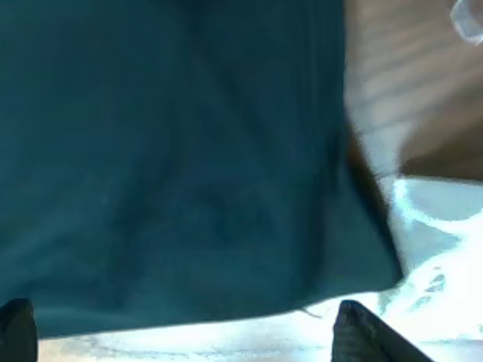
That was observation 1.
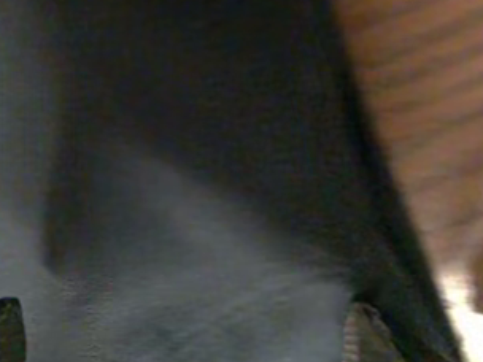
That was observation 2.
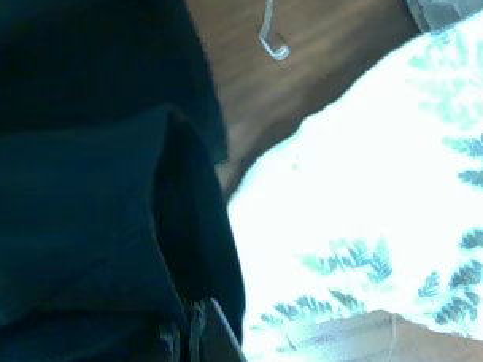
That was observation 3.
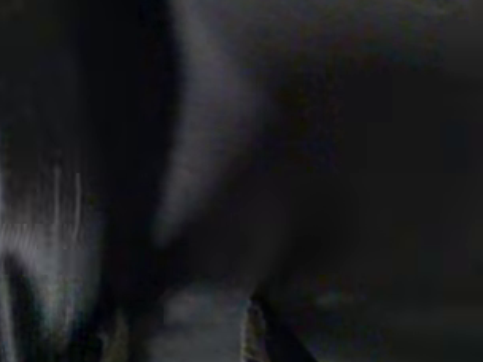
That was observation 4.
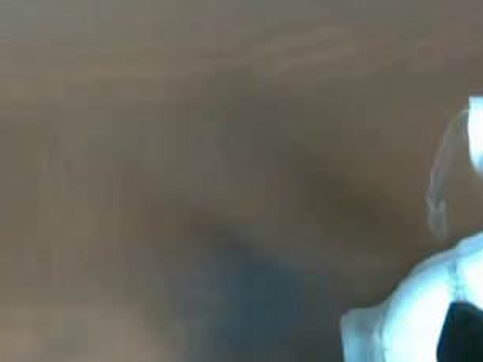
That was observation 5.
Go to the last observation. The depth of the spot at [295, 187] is 33.0 cm.
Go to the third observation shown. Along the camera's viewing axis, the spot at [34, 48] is 20.4 cm out.
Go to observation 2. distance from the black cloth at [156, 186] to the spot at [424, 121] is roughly 4.7 cm
